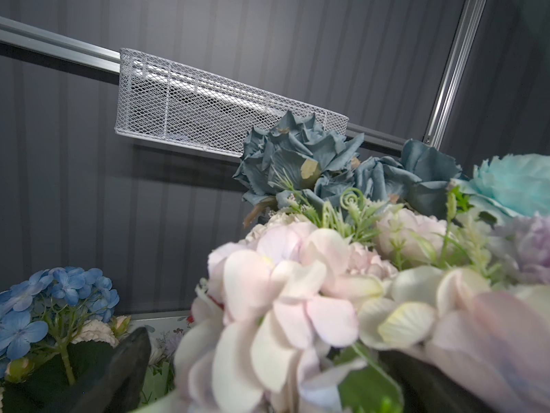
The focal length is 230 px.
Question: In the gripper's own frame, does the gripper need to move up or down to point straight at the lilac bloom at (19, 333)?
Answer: down

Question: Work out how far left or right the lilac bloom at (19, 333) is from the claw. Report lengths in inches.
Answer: 11.5 inches to the left

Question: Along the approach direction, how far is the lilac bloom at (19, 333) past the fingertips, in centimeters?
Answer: 12.0 centimeters

